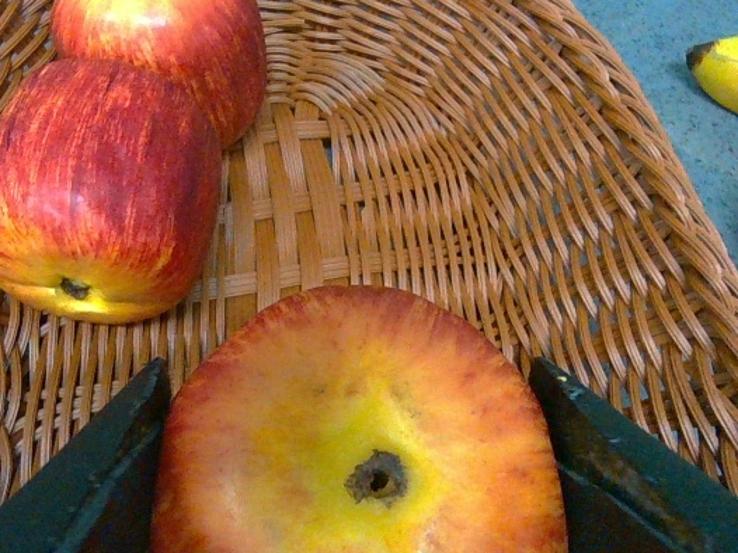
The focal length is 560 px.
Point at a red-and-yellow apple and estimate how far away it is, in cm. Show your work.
Location: (359, 444)
Edges: (166, 432), (547, 432)
Span in pixels = 547 - 166 = 381 px
Actual span ≈ 5.6 cm
Depth = focal length · actual span / span in pixels = 560 · 5.6 / 381 = 8.2 cm
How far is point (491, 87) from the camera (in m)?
0.223
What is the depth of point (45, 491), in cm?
6.7
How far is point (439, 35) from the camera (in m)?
0.233
